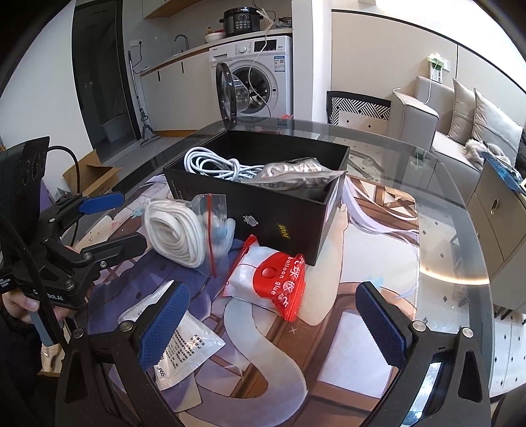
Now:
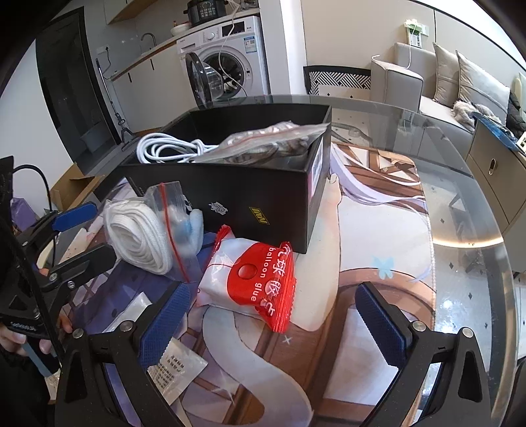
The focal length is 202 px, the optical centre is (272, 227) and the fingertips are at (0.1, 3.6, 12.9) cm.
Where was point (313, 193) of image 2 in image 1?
[327, 220]
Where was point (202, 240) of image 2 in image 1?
[231, 244]
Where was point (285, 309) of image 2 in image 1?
[295, 304]
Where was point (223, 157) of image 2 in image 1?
[262, 183]
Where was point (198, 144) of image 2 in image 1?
[234, 163]
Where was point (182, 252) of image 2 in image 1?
[215, 252]
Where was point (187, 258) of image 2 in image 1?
[218, 257]
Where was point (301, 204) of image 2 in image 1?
[317, 227]
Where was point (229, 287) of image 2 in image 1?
[254, 283]
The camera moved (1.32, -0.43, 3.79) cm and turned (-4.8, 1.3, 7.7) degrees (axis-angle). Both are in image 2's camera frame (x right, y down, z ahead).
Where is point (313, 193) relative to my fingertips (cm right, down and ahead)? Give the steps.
In image 1: (327, 220)
Lens distortion: small
With the camera's turn undone = (327, 220) rotated by (4.8, -1.3, -7.7) degrees = (320, 196)
Shift in x = 320 - 313 = 7 px, too small to triangulate
Depth by eye ≈ 12.5 cm
Right of the camera = (x - centre x) · depth / focal length = (313 - 272) · 12.5 / 202 = 2.5 cm
Down from the camera = (y - centre y) · depth / focal length = (193 - 227) · 12.5 / 202 = -2.1 cm
From the fingertips = (right, down, depth) - fingertips = (2.5, -2.1, 12.5) - (0.1, 3.6, 12.9) = (2.4, -5.7, -0.4) cm
Would closing now pinch that exact spot? no
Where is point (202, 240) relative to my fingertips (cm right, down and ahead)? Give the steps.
In image 1: (231, 244)
Lens distortion: too large to triangulate
Depth by eye ≈ 15.4 cm
Right of the camera ≈ -5.6 cm
Down from the camera ≈ 1.1 cm
From the fingertips = (right, down, depth) - fingertips = (-5.6, 1.1, 15.4) - (0.1, 3.6, 12.9) = (-5.7, -2.5, 2.5) cm
Would closing now pinch that exact spot? no
